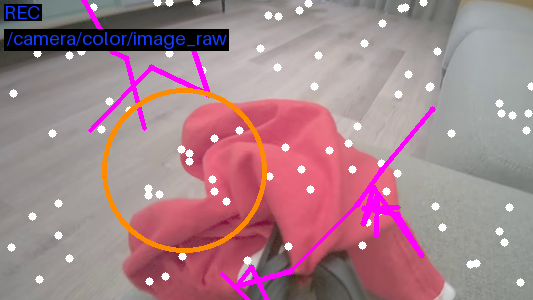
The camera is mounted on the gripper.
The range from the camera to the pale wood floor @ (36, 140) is 3.3 feet.
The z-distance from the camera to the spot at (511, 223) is 0.8 feet.
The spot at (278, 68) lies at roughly 5.4 feet from the camera.
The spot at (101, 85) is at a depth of 4.5 feet.
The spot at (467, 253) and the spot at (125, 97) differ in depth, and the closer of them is the spot at (467, 253).
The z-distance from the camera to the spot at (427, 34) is 8.4 feet.
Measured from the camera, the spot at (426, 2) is 10.0 feet away.
